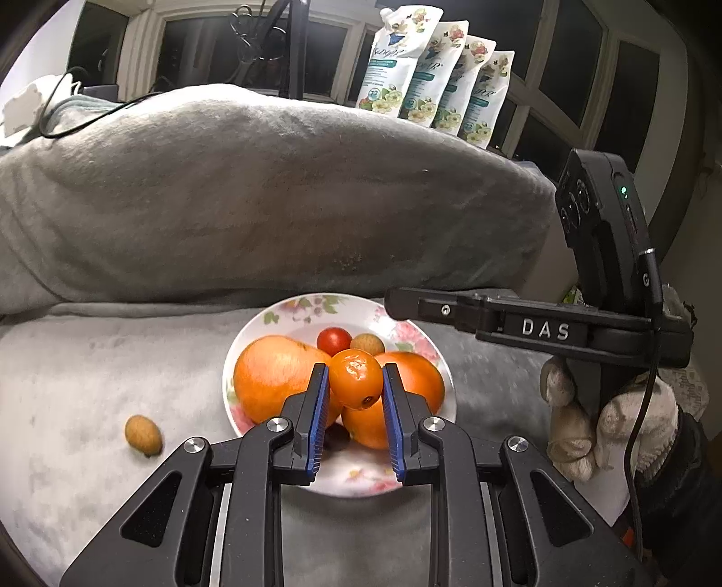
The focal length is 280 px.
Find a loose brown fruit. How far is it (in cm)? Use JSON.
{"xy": [143, 434], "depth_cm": 12.9}
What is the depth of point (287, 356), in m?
0.146
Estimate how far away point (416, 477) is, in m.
0.066
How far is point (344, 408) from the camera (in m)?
0.167
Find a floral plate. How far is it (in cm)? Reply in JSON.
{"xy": [419, 331], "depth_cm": 25.0}
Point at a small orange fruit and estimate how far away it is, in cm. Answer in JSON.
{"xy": [354, 381], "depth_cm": 10.7}
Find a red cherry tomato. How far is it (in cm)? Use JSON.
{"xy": [334, 340], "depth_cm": 22.4}
